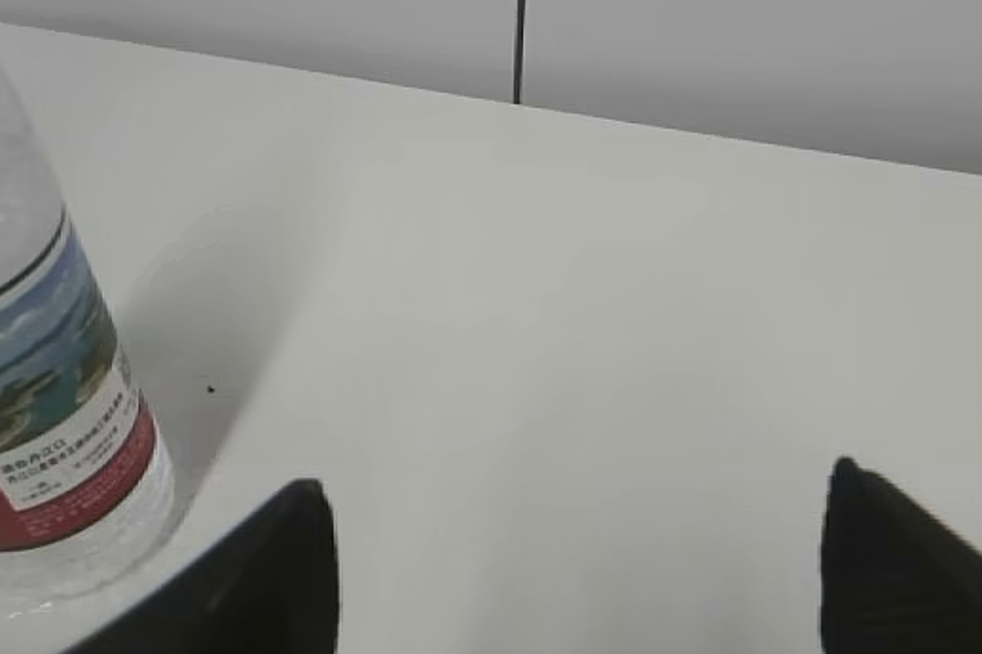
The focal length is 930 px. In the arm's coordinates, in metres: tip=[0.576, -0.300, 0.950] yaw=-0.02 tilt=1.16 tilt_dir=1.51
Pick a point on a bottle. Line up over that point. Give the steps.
Bottle: at (54, 433)
Spot straight below the gripper: below the image
Offset right in the image ≈ -0.117 m
Offset up in the image ≈ 0.075 m
Image right, in the arm's axes = (cos(yaw), sin(yaw)) = (cos(-0.02), sin(-0.02)) = (1.000, -0.020)
Image up, in the arm's axes = (-sin(yaw), cos(yaw)) = (0.020, 1.000)
Move = offset right · image right + offset up · image up = -0.117 · (1.000, -0.020) + 0.075 · (0.020, 1.000) = (-0.116, 0.077) m
New position = tip + move = (0.576, -0.300) + (-0.116, 0.077) = (0.460, -0.223) m
Length of the move = √((-0.116)² + 0.077²) = 0.139 m
Lined up before the move (within 0.02 m)? 0.139 ≥ 0.02, so no
